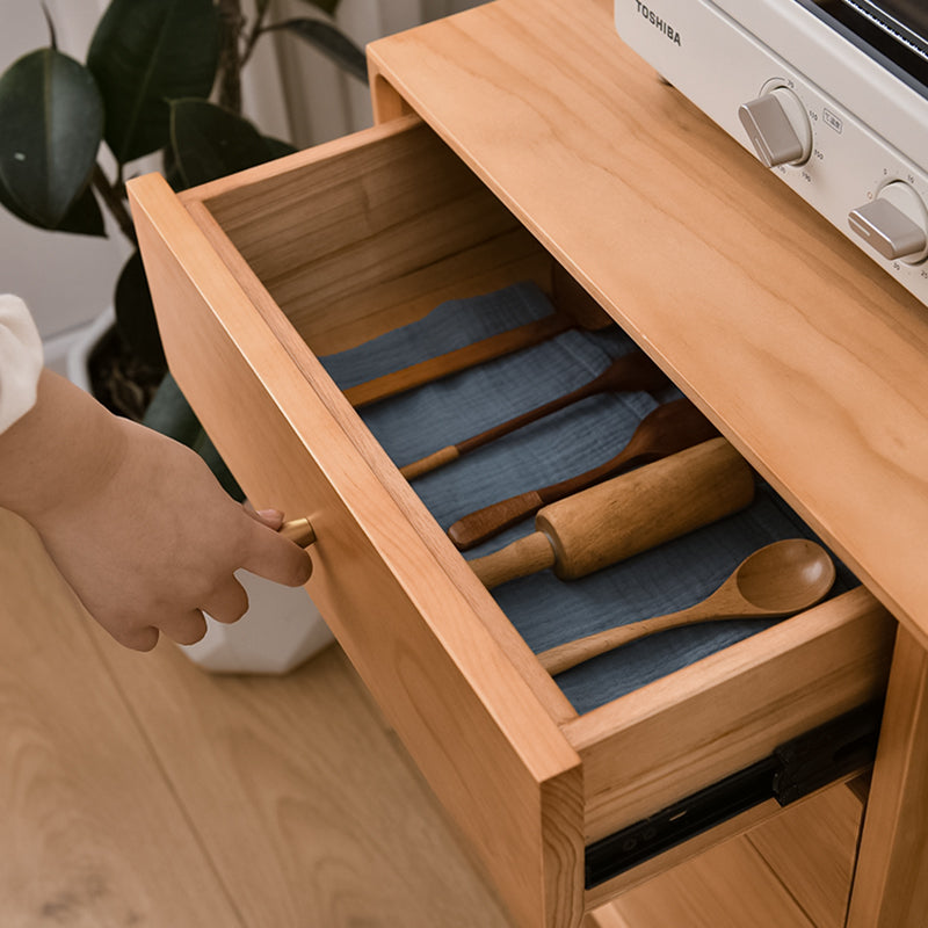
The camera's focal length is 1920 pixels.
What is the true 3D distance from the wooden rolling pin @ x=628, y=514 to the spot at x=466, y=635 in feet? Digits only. 0.7
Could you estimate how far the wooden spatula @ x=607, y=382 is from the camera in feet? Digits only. 4.4
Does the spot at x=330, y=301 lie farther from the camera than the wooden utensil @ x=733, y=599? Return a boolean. True
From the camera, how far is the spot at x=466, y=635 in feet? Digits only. 3.4
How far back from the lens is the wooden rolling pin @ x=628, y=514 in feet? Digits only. 4.0
